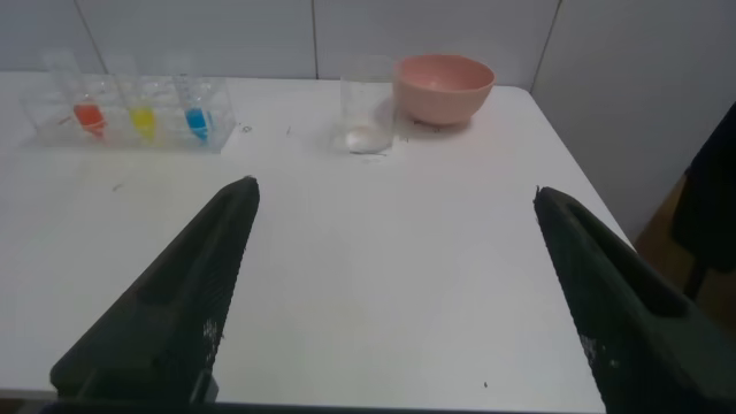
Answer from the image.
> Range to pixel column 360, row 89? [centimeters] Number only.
49.8
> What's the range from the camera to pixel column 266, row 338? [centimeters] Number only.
30.7
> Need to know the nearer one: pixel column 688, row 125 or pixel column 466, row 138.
pixel column 466, row 138
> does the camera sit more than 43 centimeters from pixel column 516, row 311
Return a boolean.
False
